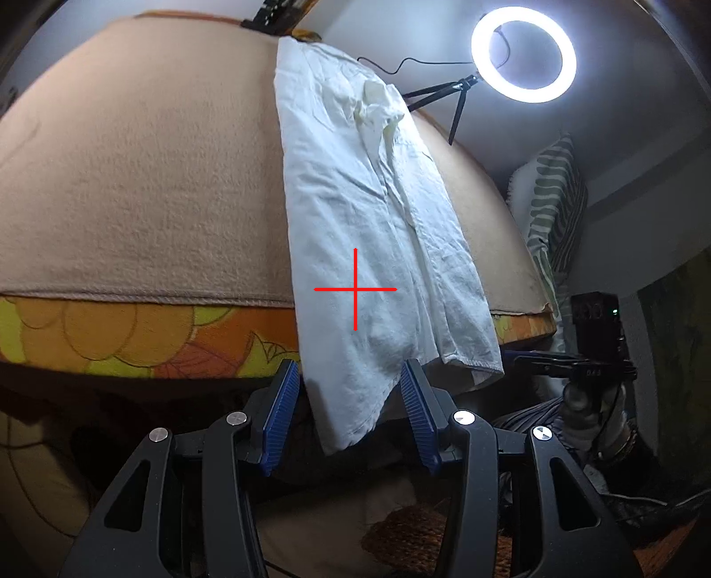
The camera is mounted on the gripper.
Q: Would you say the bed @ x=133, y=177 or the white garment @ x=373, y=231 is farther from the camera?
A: the white garment
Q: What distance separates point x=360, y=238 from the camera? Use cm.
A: 17.7 centimeters
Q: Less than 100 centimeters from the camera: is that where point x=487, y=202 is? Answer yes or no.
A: yes
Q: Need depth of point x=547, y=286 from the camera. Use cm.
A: 69.4 centimeters
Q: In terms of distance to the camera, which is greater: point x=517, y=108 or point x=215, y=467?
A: point x=517, y=108
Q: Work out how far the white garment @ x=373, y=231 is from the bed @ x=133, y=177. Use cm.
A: 16.6 centimeters
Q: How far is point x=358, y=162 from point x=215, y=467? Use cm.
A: 23.8 centimeters
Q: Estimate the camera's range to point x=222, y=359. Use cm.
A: 12.0 centimeters
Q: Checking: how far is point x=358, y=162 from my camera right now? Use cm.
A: 22.2 centimeters
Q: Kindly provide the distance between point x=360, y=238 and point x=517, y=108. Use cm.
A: 78.8 centimeters
